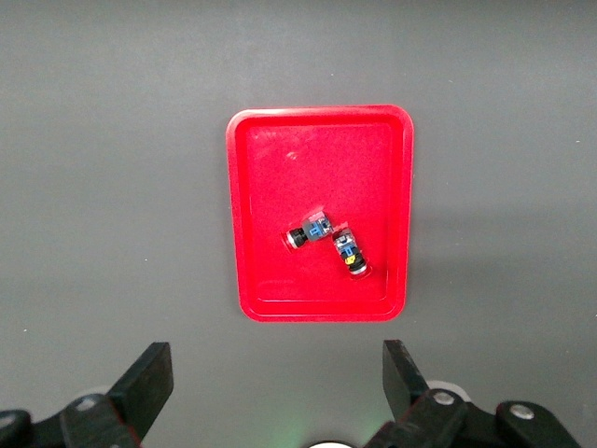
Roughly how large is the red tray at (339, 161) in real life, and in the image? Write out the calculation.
Actual size ~ 33.0 cm
Opposite edges: (319, 107), (319, 321)
Size in the image = 321 - 107 = 214 px
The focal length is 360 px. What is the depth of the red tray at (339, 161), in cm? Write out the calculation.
Depth = focal length * actual size / size in the image = 360 * 33.0 / 214 = 55.5 cm
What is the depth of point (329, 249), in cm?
57.9
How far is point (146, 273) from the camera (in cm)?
60.3
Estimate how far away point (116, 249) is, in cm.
59.5
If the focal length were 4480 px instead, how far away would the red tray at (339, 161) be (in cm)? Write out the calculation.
Depth = focal length * actual size / size in the image = 4480 * 33.0 / 214 = 690.8 cm
